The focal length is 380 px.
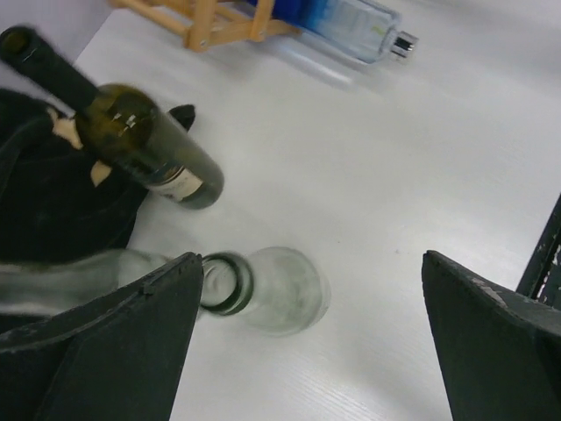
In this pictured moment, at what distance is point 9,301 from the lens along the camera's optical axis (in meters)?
0.237

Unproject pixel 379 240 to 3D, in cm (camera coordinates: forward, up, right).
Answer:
(46.3, -3.8, 12.5)

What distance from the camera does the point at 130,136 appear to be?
0.334 meters

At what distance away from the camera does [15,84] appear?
0.566 metres

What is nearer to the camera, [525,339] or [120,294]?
[525,339]

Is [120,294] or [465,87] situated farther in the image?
[465,87]

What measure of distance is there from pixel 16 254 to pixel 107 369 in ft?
1.116

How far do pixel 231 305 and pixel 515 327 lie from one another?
0.422 feet

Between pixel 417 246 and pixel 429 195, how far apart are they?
0.221ft

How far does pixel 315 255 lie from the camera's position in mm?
474

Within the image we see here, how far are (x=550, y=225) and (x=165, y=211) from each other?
491 millimetres

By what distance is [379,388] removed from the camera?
1.396 ft

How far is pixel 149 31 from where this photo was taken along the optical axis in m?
0.598

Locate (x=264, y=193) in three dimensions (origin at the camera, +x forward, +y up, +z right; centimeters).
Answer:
(50.5, 2.2, -2.0)

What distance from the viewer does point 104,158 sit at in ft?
1.126

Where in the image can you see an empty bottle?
(280, 295)

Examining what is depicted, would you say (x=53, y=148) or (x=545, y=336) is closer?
(x=545, y=336)

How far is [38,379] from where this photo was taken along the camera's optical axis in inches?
2.53
